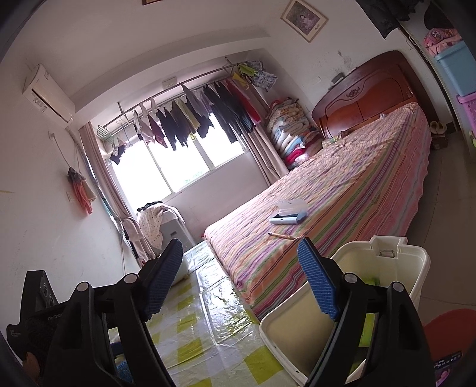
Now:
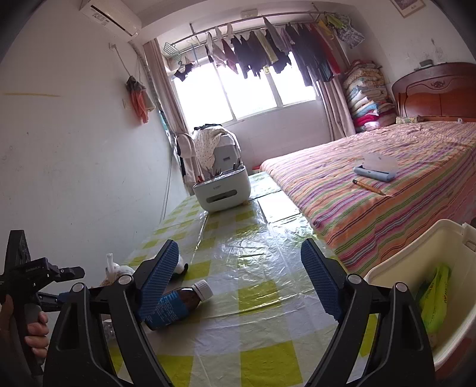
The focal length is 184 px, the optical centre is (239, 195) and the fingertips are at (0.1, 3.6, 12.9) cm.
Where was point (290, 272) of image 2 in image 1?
[211, 329]
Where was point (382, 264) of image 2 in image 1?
[274, 310]
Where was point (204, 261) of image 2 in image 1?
[155, 333]
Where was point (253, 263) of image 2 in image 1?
[187, 328]
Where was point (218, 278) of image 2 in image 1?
[164, 344]
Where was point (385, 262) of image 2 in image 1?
[277, 308]
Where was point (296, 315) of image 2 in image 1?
[213, 359]
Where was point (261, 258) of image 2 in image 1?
[193, 323]
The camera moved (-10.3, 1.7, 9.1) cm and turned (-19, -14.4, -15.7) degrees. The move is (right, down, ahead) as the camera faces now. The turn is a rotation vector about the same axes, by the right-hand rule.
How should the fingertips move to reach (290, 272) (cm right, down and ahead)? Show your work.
Same point in image 1: (211, 329)
Lens distortion: too large to triangulate
Estimated depth: about 24.9 cm
Right of the camera: about 7.6 cm
Down from the camera: about 11.5 cm
Offset = (right, down, depth) - fingertips = (7.6, 11.5, 24.9) - (0.1, 3.6, 12.9) = (7.5, 7.9, 12.0) cm
Between the fingers? no
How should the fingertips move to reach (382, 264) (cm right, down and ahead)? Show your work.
Same point in image 1: (274, 310)
Lens distortion: too large to triangulate
Estimated depth: about 16.6 cm
Right of the camera: about 18.1 cm
Down from the camera: about 8.8 cm
Offset = (right, down, depth) - fingertips = (18.1, 8.8, 16.6) - (0.1, 3.6, 12.9) = (18.0, 5.2, 3.7) cm
Between the fingers? no
